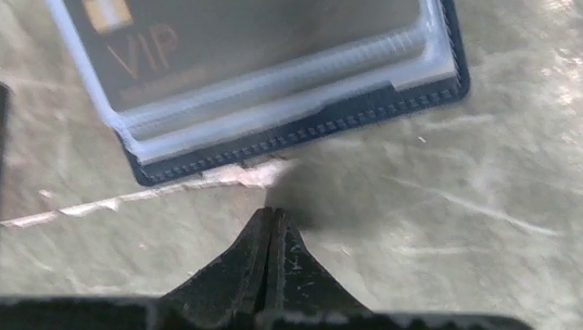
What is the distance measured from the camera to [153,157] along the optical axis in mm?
143

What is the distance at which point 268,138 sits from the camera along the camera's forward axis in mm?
136

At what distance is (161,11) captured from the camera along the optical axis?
0.12 metres

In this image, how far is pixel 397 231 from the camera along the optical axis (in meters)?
0.15

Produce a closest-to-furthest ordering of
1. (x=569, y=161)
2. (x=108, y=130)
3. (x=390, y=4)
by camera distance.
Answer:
1. (x=390, y=4)
2. (x=569, y=161)
3. (x=108, y=130)

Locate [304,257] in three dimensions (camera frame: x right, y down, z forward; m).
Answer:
(0.003, 0.020, 0.101)

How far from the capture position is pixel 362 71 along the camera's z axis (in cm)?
11.8

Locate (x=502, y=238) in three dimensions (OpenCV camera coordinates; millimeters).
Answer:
(65, 22, 143)

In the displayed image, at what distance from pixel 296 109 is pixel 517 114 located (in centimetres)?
6.1

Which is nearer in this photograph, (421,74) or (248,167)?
(421,74)

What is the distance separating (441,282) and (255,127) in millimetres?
79

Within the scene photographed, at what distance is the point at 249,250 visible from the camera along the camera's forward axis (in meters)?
0.10

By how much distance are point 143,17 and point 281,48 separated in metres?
0.04

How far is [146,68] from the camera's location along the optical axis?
0.12 metres

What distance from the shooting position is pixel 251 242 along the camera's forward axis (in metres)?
0.11

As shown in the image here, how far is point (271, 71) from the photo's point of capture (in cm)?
11.8

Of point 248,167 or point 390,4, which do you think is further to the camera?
point 248,167

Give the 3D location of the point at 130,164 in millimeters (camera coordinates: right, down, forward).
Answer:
(-52, 0, 153)

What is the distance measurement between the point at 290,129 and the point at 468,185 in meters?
0.06

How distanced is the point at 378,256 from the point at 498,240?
3.7 cm

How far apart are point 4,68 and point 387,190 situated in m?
0.13

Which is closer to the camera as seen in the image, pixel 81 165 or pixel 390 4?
pixel 390 4

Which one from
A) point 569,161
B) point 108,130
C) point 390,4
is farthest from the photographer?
point 108,130
